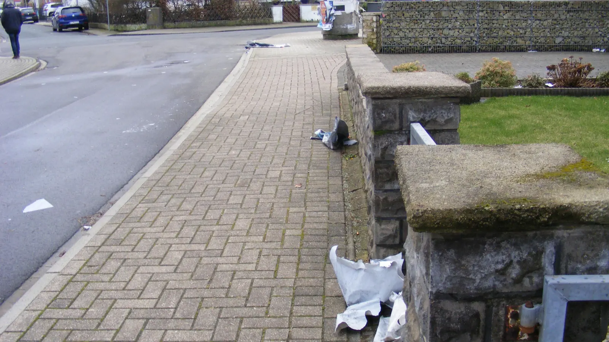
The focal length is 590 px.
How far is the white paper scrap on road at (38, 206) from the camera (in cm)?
656.2
